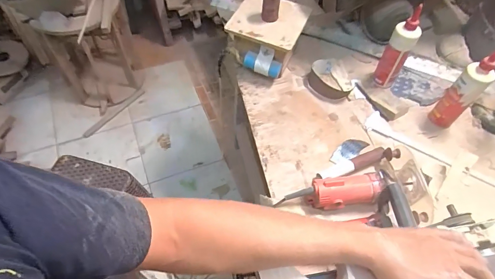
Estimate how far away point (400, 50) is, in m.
0.854
